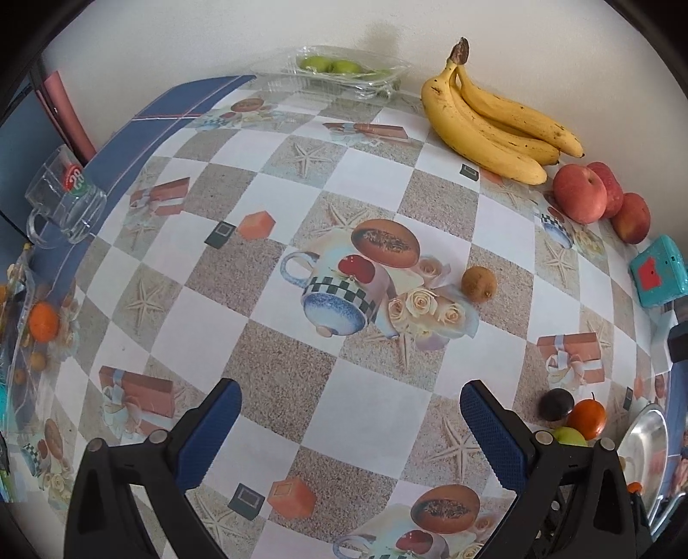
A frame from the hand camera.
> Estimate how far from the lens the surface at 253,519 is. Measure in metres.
0.123 metres
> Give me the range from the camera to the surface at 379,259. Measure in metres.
0.190 metres
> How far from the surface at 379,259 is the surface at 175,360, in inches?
6.6 inches
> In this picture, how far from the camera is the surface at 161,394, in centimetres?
14.9 centimetres
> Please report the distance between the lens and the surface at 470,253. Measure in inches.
7.6 inches
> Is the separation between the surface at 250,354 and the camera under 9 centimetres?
no
